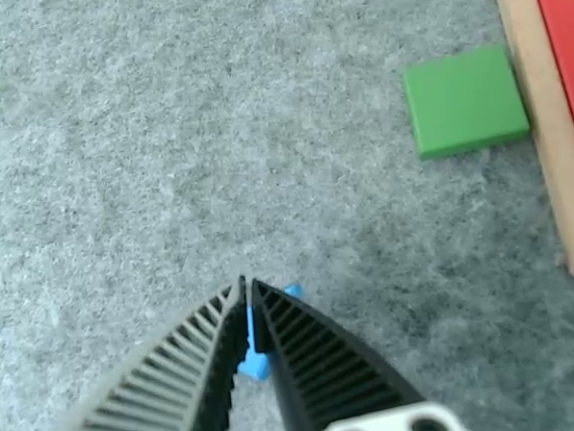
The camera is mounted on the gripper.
The camera is separated from the spot at (167, 36) by 22 centimetres.
Ranking the spot at (211, 370) and the spot at (426, 74) by depth, the farther comes out as the spot at (426, 74).
Seen from the camera, the spot at (412, 302) lies at a depth of 16 centimetres.
Straight-line distance, the spot at (325, 285) to the spot at (167, 36): 14 centimetres.
The camera is separated from the spot at (325, 285) by 17 centimetres.
The real-world distance between the spot at (406, 252) and the spot at (426, 74) is approximately 6 centimetres.
From the viewpoint of this photo, the spot at (406, 252) is 17 centimetres away.
